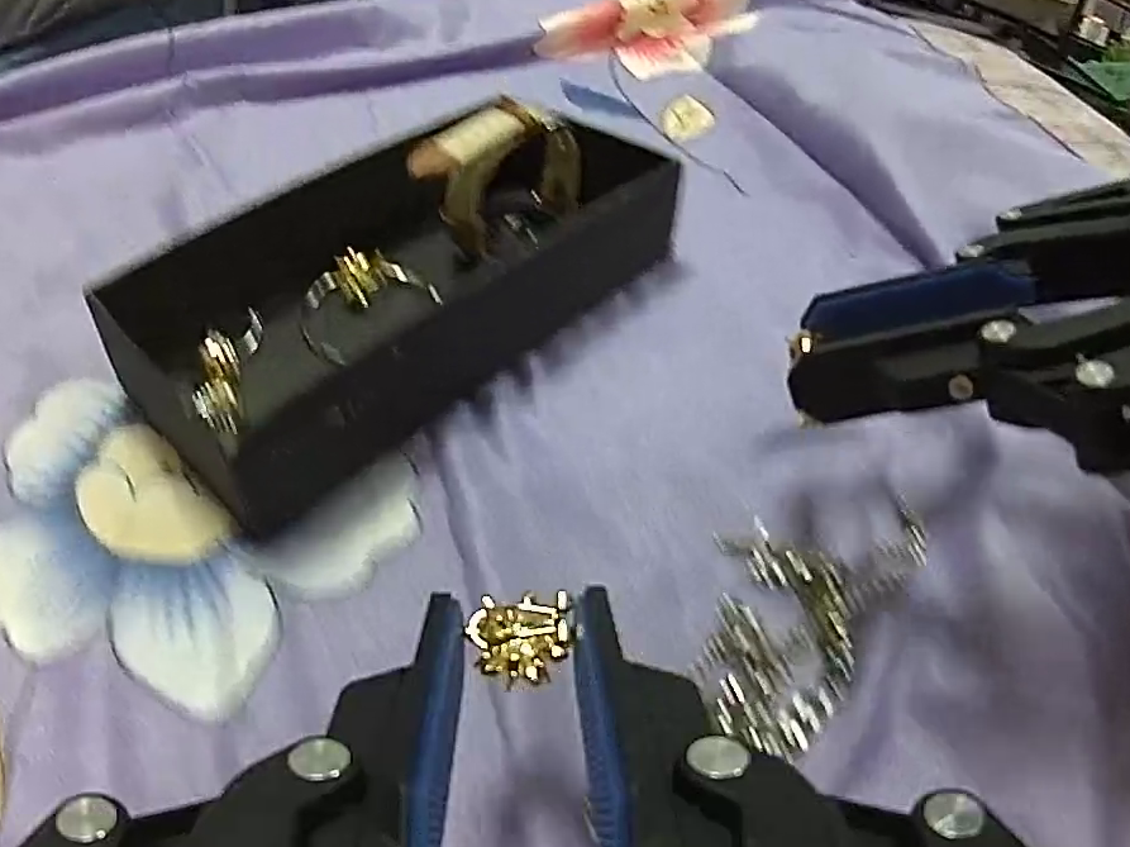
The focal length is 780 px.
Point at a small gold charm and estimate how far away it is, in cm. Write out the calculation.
Location: (518, 641)
Endpoints: (517, 603), (522, 680)
Apparent size = √((522 - 517)² + (680 - 603)²) = 77 px
Physical size ≈ 1.3 cm
Depth = focal length · physical size / apparent size = 780 · 1.3 / 77 = 13.2 cm
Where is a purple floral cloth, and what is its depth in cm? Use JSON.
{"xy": [18, 584], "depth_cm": 18.2}
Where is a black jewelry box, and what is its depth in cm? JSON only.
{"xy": [320, 418], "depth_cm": 19.3}
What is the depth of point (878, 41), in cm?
38.2
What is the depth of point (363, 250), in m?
0.294
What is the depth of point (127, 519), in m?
0.204
